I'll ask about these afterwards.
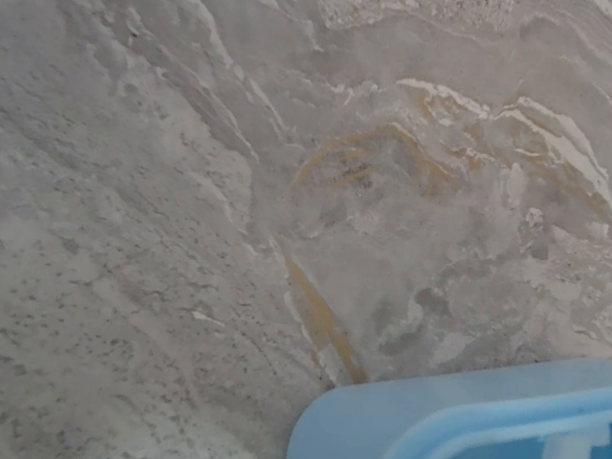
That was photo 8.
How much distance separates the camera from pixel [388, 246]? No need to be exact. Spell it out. Sixteen centimetres
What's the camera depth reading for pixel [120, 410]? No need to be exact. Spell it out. Thirteen centimetres
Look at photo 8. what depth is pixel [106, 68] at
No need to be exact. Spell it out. Fourteen centimetres
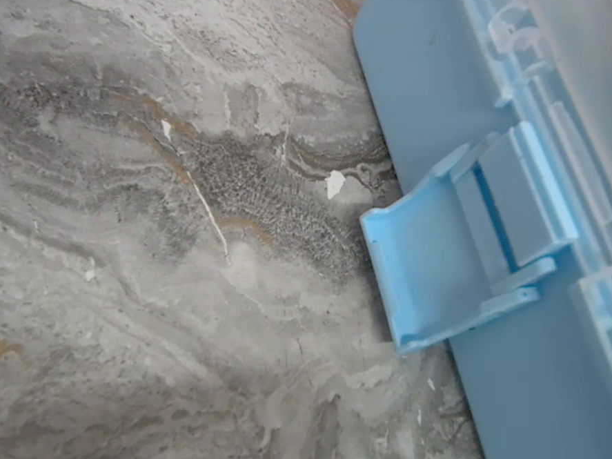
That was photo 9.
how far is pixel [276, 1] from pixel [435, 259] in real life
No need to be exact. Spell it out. Thirteen centimetres
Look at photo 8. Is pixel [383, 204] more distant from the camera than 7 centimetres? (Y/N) Y
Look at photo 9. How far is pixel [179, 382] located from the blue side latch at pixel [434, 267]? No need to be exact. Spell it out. Eight centimetres
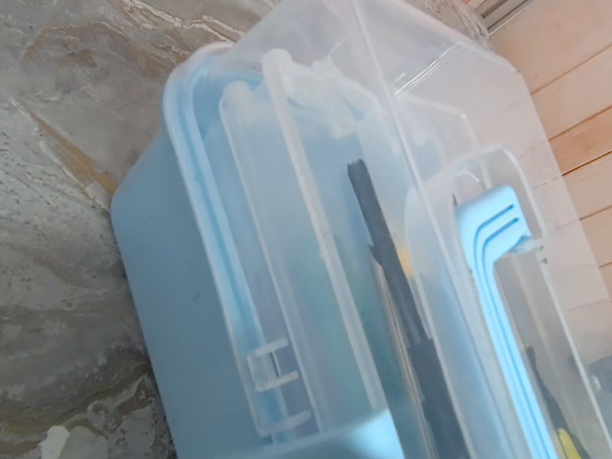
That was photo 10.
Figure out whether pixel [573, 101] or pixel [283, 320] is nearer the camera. Pixel [283, 320]
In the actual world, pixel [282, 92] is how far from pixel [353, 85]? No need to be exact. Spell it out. Two centimetres
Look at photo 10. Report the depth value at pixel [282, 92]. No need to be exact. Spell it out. Twelve centimetres
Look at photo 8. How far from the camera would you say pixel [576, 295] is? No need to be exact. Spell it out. Nineteen centimetres
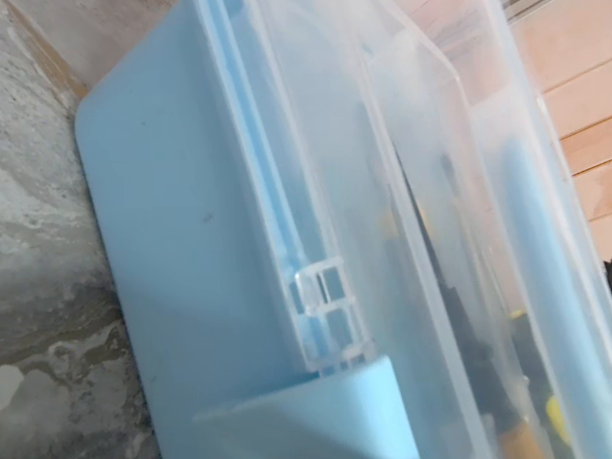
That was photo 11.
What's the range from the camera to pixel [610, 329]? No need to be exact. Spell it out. Nine centimetres
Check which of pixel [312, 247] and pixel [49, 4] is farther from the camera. Pixel [49, 4]
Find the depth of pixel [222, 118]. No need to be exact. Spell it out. Eleven centimetres
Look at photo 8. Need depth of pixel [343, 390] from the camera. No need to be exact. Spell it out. Fifteen centimetres
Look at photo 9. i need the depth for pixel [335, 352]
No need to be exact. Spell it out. Fifteen centimetres
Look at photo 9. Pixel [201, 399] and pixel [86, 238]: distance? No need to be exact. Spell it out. Six centimetres
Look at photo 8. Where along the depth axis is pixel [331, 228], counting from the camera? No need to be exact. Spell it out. Sixteen centimetres
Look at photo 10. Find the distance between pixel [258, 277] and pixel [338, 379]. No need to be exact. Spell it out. Four centimetres
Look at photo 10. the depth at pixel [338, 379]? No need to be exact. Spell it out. Eleven centimetres
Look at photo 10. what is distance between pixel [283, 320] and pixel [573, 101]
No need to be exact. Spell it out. Sixty-nine centimetres
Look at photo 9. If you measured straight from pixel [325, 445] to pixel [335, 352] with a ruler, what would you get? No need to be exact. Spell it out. Three centimetres
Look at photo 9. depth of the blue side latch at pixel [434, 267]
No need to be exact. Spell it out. Fifteen centimetres
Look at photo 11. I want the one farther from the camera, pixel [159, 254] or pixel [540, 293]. Pixel [159, 254]
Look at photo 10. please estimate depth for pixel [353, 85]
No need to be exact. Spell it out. Twelve centimetres
